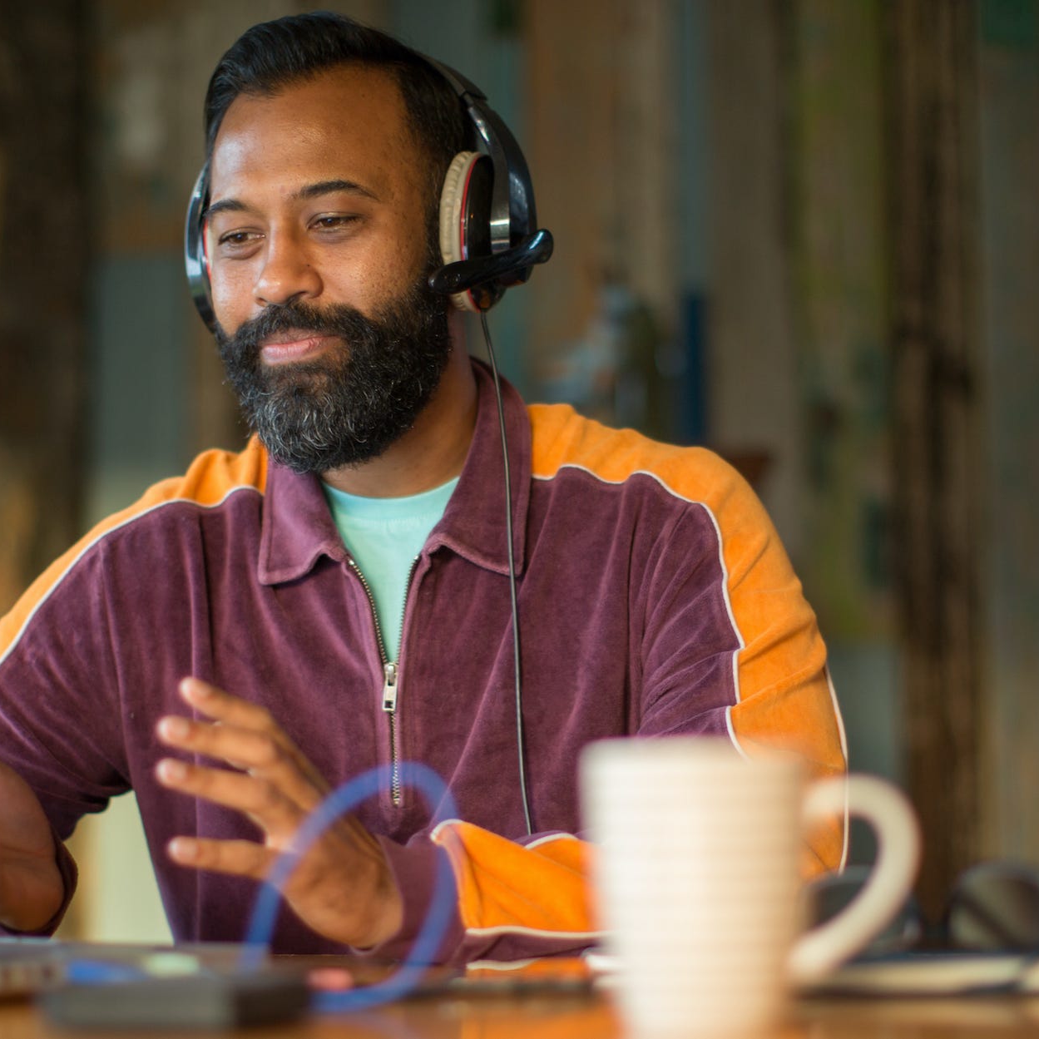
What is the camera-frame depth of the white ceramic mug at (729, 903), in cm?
64.3
